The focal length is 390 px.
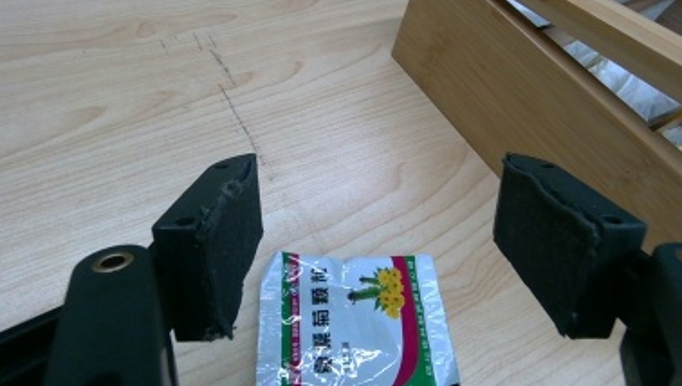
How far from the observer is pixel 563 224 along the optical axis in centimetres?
7.8

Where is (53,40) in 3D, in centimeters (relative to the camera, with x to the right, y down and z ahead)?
(-16.6, -8.8, 22.9)

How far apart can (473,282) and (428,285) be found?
0.028 metres

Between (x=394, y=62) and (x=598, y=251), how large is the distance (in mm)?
225

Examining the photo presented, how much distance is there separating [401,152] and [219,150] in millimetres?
101

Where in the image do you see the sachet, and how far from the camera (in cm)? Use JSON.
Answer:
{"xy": [354, 334], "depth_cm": 15.9}

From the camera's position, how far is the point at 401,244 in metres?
0.195

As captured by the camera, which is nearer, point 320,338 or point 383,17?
point 320,338

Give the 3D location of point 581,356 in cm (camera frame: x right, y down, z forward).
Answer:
(11.4, 7.7, 18.0)

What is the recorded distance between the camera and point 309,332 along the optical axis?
0.158m

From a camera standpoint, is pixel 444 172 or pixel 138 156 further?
pixel 444 172

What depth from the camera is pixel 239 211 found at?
93 mm

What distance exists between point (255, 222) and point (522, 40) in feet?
0.525

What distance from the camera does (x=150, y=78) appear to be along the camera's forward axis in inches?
8.89

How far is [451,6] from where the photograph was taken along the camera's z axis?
0.215 metres

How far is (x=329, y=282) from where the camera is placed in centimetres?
16.7

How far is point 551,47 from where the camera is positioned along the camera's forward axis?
18.1cm
